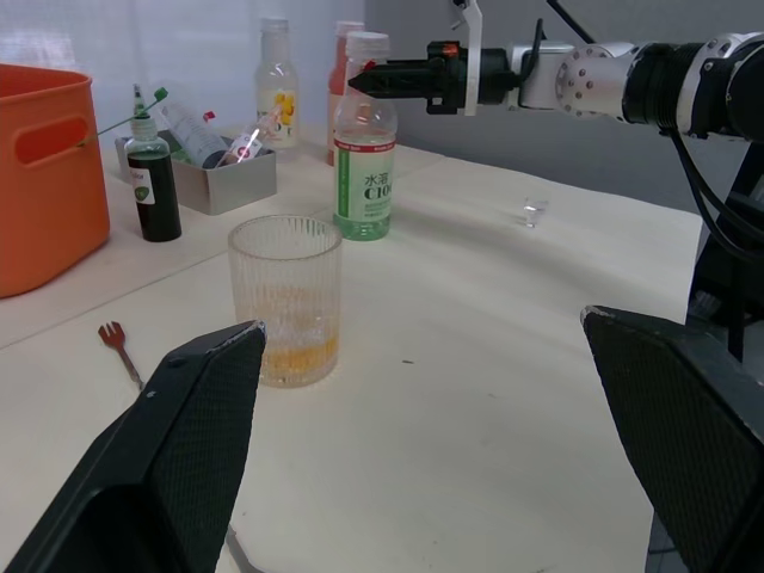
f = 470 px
Suppose the bottle at pixel (147, 149) gets bumped rightward in the photo. Does that move it toward the centre? Answer: yes
If the robot finishes with the bottle at pixel (147, 149) and moves on to the cap at pixel (373, 44), is its sideways motion in the image to the left or right? Answer: right
